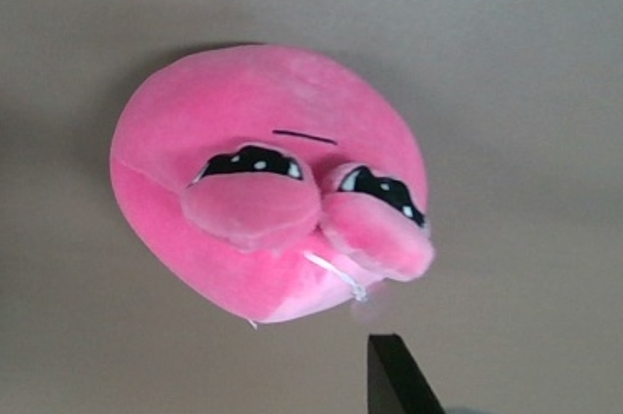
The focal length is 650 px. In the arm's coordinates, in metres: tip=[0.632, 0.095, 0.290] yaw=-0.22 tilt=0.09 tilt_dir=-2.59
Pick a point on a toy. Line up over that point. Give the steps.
Toy: at (268, 172)
Spot straight below the gripper: (209, 211)
Error right in the picture ≈ 0.024 m
Error up in the picture ≈ 0.013 m
Picture right, in the arm's axes = (cos(yaw), sin(yaw)) = (cos(-0.22), sin(-0.22)) = (0.976, -0.218)
Picture up, in the arm's axes = (-sin(yaw), cos(yaw)) = (0.218, 0.976)
Move = error right * picture right + error up * picture up = 0.024 * (0.976, -0.218) + 0.013 * (0.218, 0.976) = (0.026, 0.007) m
Goal = tip + move = (0.632, 0.095) + (0.026, 0.007) = (0.658, 0.102) m
Distance to move = sqrt(0.026^2 + 0.007^2) = 0.027 m
Lined up already (within 0.02 m)? 0.027 >= 0.02, so no
